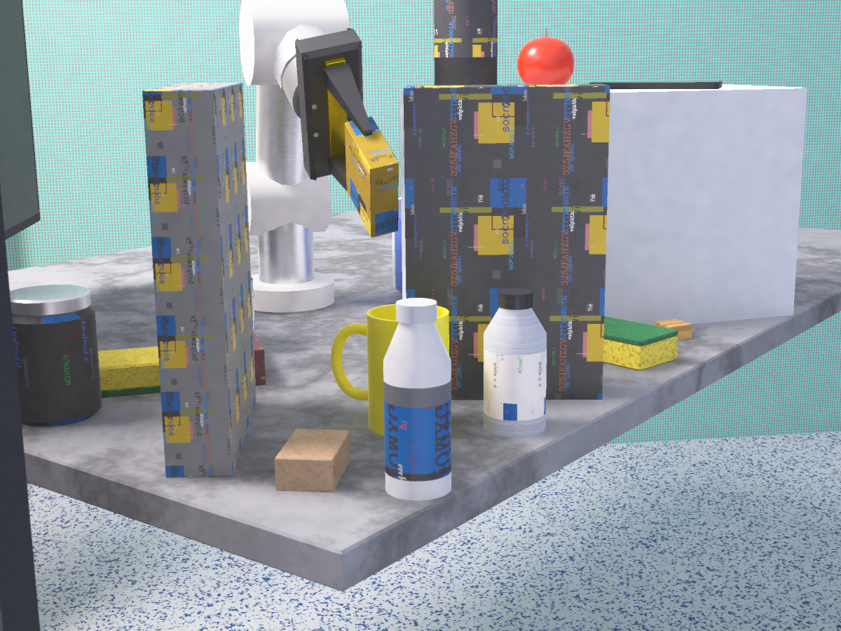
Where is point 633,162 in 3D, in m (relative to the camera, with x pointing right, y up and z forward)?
(0.245, 0.176, 1.338)

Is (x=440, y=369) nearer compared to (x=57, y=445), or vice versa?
(x=440, y=369)

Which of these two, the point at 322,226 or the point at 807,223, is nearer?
the point at 322,226

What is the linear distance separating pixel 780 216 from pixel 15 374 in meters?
1.083

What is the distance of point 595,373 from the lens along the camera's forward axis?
110.1 cm

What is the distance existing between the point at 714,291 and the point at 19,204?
0.887 m

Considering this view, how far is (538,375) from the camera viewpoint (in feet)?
3.270

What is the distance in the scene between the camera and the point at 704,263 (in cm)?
139.5

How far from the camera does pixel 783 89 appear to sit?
1379mm

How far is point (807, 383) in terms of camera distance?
3.728 meters

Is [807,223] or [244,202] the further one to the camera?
[807,223]

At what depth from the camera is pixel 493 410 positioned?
1004 mm

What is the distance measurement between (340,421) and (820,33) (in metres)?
2.900

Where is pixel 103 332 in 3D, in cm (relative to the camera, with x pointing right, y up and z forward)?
(-38.0, -2.1, 139.5)

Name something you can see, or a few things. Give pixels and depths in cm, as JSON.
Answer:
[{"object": "box", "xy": [201, 273], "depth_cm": 87.9}, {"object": "bottle", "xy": [514, 368], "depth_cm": 98.8}]

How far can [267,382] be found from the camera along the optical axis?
117.6 cm

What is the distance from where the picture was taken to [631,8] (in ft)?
11.120

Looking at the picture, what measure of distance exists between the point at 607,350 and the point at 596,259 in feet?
0.588
